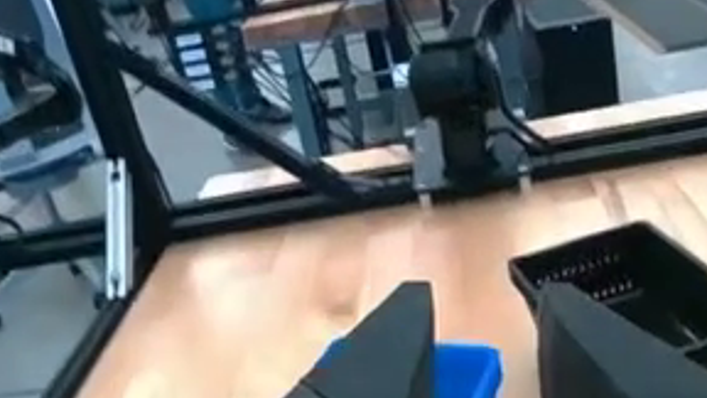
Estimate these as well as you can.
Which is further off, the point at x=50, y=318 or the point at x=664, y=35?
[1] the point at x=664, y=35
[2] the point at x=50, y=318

[1]

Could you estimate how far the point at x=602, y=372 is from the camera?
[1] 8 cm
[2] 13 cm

[1]

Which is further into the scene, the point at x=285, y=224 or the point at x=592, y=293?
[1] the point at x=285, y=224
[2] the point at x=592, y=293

[1]

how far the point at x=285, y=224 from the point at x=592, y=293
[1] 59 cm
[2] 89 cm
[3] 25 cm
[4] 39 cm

[4]

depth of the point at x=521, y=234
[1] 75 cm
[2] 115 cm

[1]

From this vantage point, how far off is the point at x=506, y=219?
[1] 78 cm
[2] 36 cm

[1]

